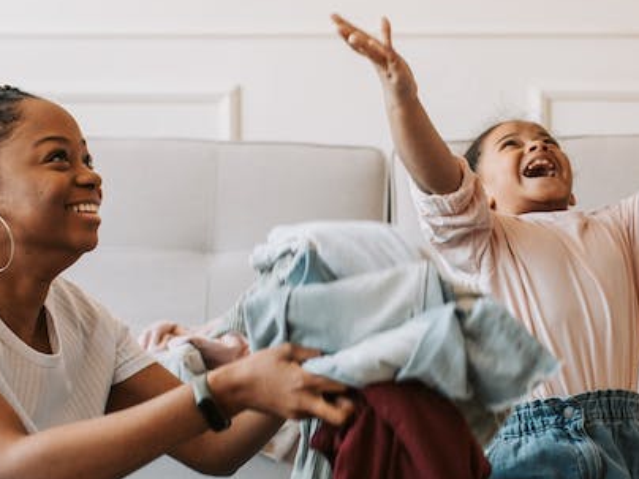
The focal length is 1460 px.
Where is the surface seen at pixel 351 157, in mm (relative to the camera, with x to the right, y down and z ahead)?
(67, -164, 2940)

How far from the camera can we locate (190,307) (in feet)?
9.15

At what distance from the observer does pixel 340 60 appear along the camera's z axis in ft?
11.0

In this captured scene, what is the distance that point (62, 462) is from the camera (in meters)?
1.38

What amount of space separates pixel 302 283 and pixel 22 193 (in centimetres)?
41

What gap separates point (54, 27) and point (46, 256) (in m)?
1.80

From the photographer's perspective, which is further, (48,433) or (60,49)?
(60,49)

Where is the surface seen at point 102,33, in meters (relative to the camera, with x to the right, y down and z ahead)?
(-0.48, -0.46, 3.36)

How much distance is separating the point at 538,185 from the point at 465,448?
0.78 meters

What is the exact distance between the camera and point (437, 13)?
3326 mm

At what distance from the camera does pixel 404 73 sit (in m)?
1.78

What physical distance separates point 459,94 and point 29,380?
1.82 metres

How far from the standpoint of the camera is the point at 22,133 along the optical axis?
165cm

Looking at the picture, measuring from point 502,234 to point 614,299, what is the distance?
6.9 inches

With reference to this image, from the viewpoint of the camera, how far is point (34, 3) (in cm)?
338

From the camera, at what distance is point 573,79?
10.9ft

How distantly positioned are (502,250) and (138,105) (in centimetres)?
159

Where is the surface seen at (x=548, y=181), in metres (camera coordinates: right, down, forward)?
(0.33, -0.09, 2.11)

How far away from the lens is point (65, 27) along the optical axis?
336cm
